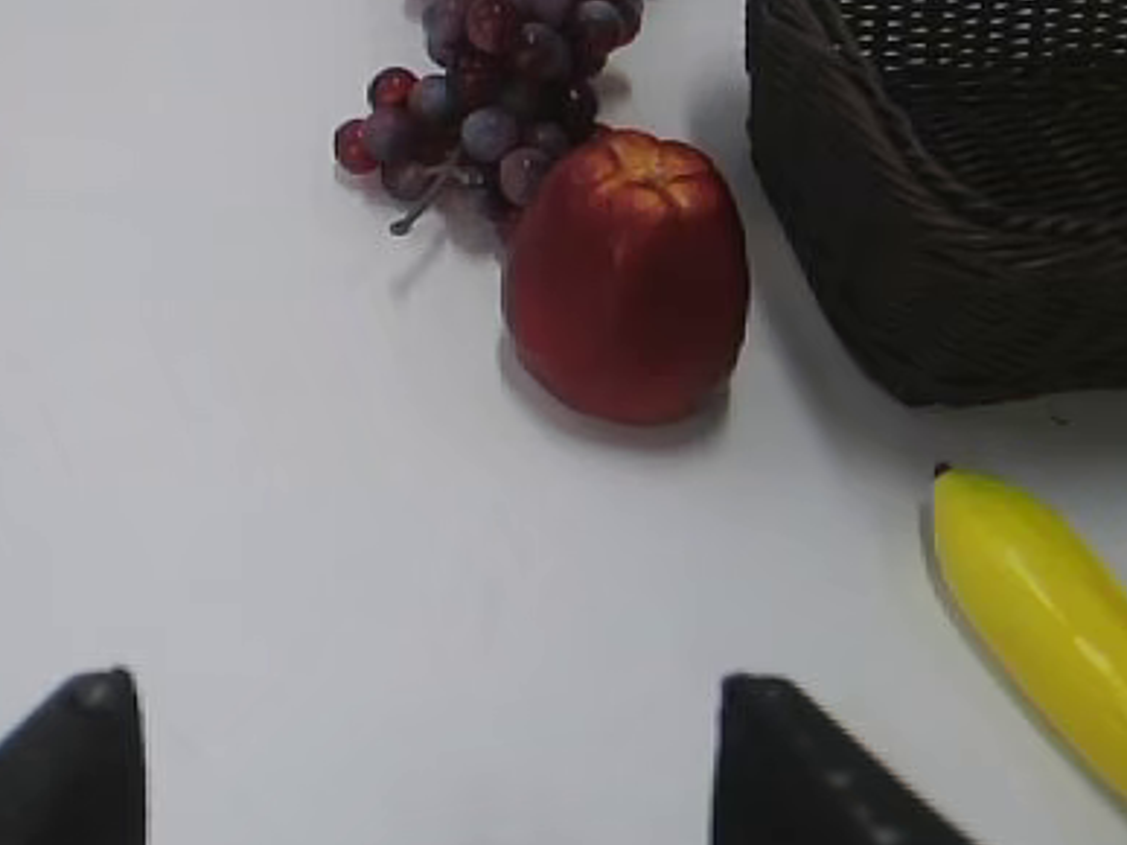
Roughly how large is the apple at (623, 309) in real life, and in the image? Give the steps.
True size ~ 8.8 cm
Edges: (611, 421), (644, 132)
Size in the image = sqrt((644 - 611)**2 + (421 - 132)**2) = 291 px
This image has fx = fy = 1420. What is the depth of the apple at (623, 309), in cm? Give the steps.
Distance = focal length * true size / size in the image = 1420 * 8.8 / 291 = 42.9 cm
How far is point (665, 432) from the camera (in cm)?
44.9
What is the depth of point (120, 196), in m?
0.480
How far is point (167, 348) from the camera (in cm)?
44.1
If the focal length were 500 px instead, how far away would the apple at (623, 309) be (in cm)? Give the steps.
Distance = focal length * true size / size in the image = 500 * 8.8 / 291 = 15.1 cm
